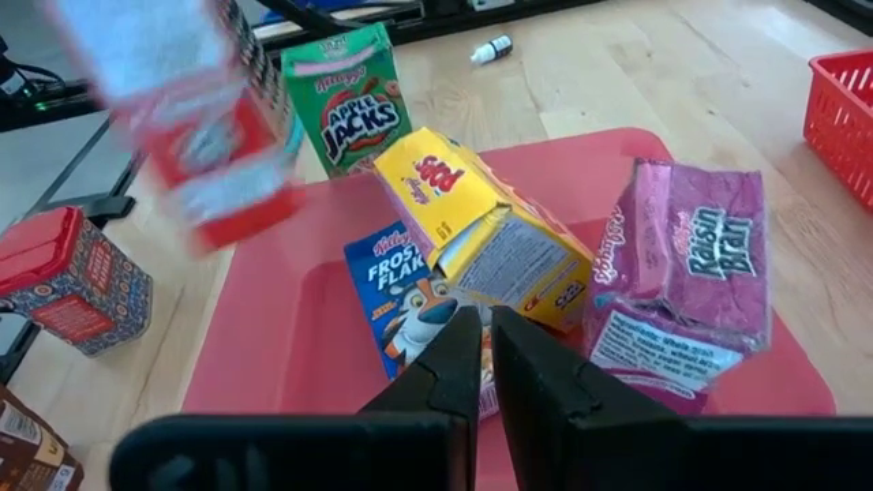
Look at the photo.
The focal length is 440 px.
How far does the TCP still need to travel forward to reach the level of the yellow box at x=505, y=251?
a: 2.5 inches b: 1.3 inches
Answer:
a
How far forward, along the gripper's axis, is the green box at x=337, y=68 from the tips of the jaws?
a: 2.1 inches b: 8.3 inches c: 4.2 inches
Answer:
b
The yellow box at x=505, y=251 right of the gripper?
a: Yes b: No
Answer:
a
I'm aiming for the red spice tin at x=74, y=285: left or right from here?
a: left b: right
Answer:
a
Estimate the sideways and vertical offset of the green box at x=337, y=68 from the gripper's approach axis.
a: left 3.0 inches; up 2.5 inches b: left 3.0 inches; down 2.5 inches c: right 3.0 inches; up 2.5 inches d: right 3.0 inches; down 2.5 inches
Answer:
a
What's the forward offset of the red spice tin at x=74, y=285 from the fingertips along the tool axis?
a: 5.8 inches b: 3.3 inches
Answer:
a
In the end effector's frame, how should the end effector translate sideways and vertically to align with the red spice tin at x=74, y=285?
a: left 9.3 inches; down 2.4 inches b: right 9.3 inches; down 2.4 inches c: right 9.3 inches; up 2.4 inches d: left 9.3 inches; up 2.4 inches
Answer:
a
